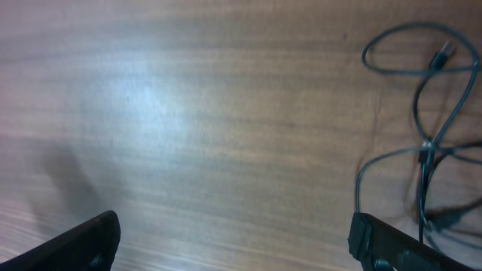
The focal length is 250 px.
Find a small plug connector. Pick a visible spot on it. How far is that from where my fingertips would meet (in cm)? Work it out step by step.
Where the fingertips would meet: at (237, 224), depth ≈ 9.5 cm
Small plug connector: at (440, 57), depth ≈ 27.7 cm
Ahead = object depth - fingertip depth = 27.7 - 9.5 = 18.2 cm
Right of the fingertips ≈ 23.3 cm
Down from the fingertips ≈ -12.4 cm
Distance = √(ahead² + right² + down²) = √(18.2² + 23.3² + (-12.4)²) = 32.1 cm
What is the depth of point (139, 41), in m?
0.384
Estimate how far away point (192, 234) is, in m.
0.348
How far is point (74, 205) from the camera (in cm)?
40.4
